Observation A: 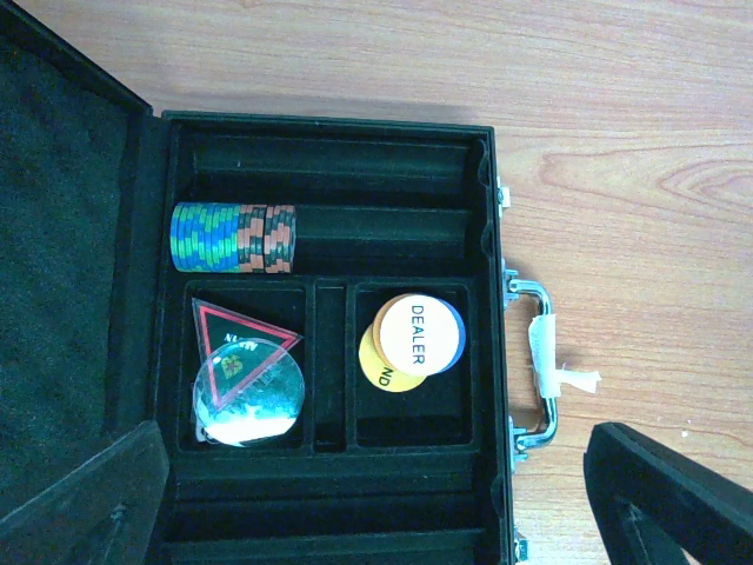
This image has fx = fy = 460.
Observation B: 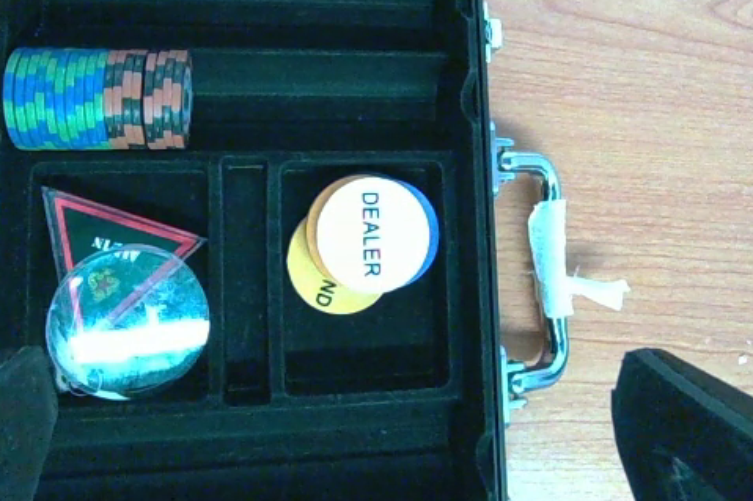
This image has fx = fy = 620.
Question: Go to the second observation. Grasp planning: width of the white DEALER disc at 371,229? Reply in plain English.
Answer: About 4.7 centimeters.

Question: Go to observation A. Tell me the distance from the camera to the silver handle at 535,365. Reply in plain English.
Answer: It's about 29.6 centimeters away.

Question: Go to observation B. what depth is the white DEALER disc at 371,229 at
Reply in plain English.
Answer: Depth: 25.2 centimeters.

